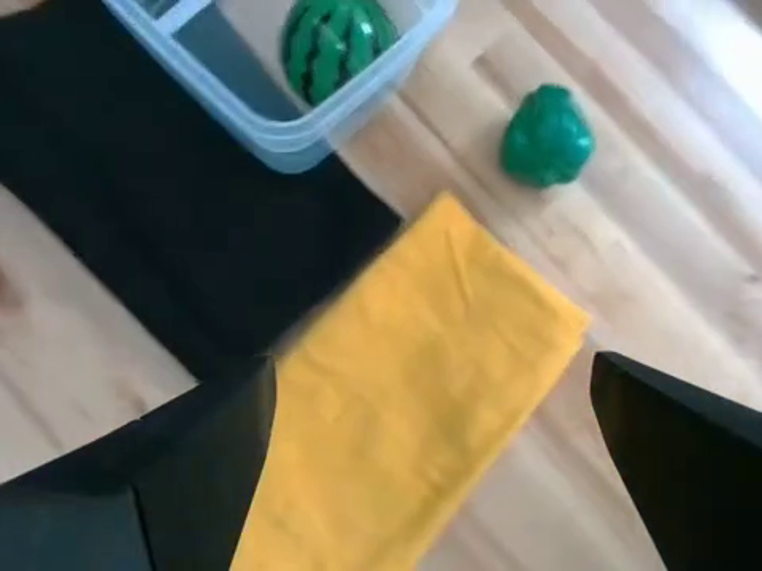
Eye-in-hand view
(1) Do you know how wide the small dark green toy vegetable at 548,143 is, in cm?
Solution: 4.5cm.
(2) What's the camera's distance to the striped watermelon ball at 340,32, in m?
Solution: 0.242m.
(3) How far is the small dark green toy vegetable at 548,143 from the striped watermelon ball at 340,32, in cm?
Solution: 11.7cm.
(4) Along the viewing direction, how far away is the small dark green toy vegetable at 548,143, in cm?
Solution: 26.4cm.
